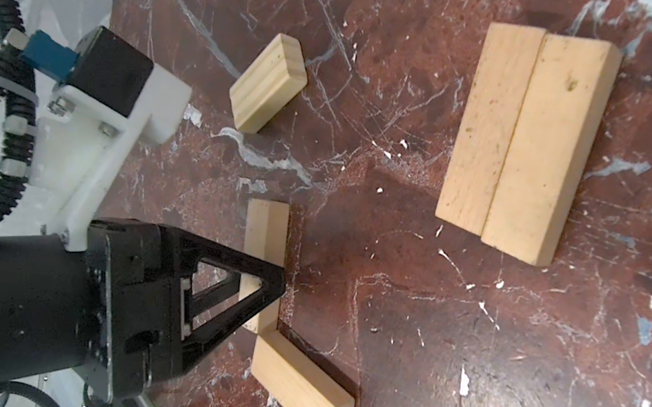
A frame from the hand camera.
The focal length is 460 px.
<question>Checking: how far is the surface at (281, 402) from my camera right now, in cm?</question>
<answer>26.8</answer>
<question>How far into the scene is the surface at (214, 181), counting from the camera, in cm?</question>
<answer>37.3</answer>
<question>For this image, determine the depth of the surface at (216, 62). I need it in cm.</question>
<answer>37.8</answer>
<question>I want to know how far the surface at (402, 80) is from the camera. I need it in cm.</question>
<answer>23.3</answer>
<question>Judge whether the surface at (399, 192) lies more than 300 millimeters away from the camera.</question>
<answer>no</answer>
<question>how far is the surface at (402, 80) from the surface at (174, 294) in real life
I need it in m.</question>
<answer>0.143</answer>
